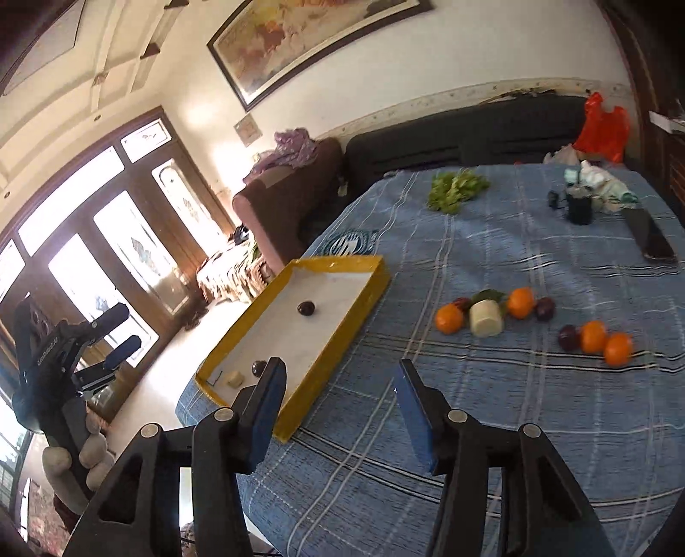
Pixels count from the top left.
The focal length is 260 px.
From the viewpoint, point (174,343) is farther than the pale cylinder near (485,318) by approximately 236.5cm.
The depth at the blue checked cloth near (492,407) is 20.9cm.
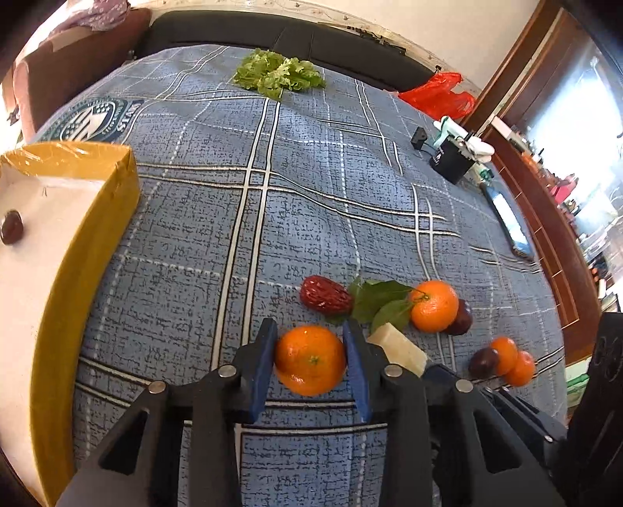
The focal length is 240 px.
From the viewpoint, the red bag near (440,95) is farther than the red date near (325,295) by approximately 62.4cm.
The depth at the black box near (451,160) is 27.7cm.
